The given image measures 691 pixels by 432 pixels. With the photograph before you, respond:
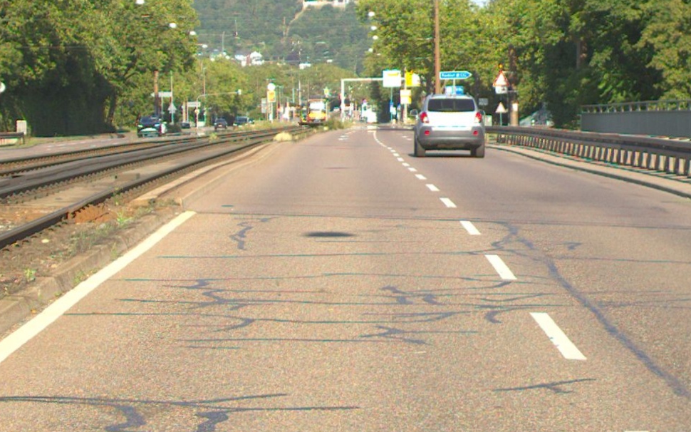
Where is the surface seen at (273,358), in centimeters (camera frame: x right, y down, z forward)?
(-42, 82, 1430)

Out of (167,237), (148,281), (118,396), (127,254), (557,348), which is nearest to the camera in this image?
(118,396)

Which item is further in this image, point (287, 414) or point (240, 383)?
point (240, 383)

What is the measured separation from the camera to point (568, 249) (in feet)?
77.5

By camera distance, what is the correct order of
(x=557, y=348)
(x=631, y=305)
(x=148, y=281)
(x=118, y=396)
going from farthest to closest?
(x=148, y=281) > (x=631, y=305) > (x=557, y=348) > (x=118, y=396)

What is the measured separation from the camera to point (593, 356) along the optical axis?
14515 mm

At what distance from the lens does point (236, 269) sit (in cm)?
2128

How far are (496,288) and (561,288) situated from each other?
1.71ft

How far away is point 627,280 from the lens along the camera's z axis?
20098mm

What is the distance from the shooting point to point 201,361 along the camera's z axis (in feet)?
47.0

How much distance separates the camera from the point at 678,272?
68.1 ft

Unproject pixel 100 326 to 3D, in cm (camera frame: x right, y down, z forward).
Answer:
(-161, 73, 1616)

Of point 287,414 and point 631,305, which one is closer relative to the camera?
point 287,414

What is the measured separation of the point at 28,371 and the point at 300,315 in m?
3.51

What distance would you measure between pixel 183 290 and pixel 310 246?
18.2 ft

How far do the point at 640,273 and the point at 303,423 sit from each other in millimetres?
9556

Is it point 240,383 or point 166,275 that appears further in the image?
point 166,275

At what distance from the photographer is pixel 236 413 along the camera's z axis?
39.4 ft

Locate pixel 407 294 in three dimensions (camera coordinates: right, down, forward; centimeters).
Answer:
(48, 60, 1874)

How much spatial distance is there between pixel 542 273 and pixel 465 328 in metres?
4.56

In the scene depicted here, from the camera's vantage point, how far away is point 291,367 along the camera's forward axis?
13.9 metres

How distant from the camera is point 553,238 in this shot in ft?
82.3

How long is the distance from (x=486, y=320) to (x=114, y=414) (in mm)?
5184
